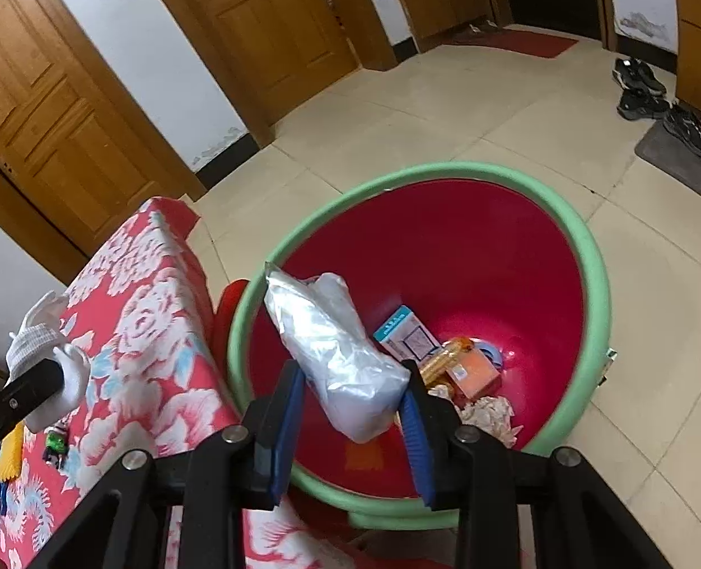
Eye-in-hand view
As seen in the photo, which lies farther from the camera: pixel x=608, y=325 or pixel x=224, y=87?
pixel x=224, y=87
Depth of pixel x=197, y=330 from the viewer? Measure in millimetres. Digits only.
225
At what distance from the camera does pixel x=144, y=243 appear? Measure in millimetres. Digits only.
342
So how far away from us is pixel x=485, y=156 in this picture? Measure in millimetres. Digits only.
1021
